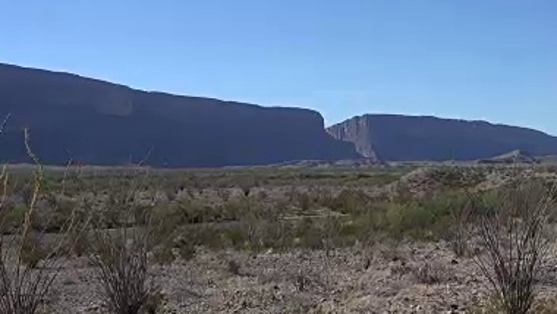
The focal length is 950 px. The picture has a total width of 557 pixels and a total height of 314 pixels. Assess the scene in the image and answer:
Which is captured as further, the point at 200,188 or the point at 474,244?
the point at 200,188

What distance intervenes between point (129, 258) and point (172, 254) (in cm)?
854

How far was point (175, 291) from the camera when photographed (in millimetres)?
17156

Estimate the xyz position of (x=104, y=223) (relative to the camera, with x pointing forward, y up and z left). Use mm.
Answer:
(15375, -1061, 2756)

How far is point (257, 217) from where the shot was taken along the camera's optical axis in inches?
1279

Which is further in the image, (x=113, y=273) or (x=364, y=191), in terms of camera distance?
(x=364, y=191)

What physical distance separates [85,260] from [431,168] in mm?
36713

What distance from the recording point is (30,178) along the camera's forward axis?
34.2ft

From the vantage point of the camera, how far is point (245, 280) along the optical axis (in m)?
18.2

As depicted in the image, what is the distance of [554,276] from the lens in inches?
558

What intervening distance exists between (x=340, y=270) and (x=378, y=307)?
6.23 m

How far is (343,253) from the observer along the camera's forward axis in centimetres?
2275

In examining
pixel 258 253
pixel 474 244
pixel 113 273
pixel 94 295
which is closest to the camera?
pixel 113 273

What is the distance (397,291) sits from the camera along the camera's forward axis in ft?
46.6

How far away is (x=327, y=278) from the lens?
17.9m

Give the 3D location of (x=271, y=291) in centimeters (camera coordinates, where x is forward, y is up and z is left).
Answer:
(1638, -230, 11)

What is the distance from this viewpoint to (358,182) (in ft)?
236

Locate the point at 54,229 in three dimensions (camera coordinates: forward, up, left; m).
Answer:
(32.31, -2.42, 7.43)

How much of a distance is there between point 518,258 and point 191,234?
16978 mm

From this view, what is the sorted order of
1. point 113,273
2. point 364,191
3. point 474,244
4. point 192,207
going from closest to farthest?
point 113,273
point 474,244
point 192,207
point 364,191

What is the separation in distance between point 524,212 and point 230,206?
28259 mm

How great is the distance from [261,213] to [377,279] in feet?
65.8

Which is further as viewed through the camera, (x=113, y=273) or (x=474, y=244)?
(x=474, y=244)
